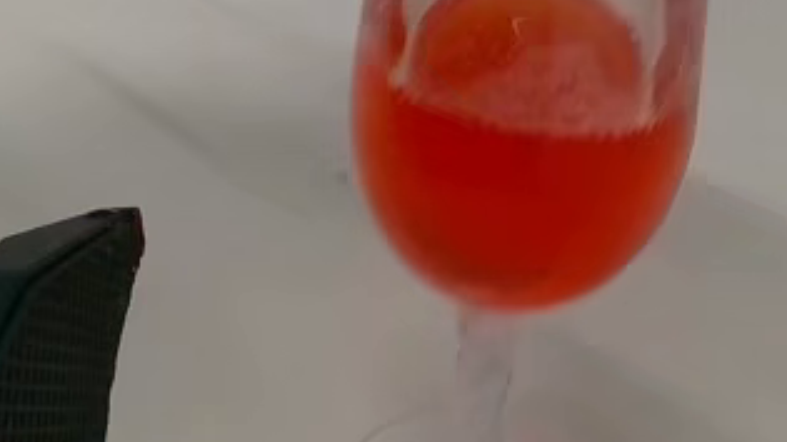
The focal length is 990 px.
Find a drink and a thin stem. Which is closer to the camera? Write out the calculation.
Drink: at (523, 163), depth ≈ 16.7 cm
Thin stem: at (473, 433), depth ≈ 24.3 cm
Comparison: 16.7 < 24.3
Closer: drink
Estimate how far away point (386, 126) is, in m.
0.178
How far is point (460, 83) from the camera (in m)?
0.165
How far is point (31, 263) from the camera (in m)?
0.078
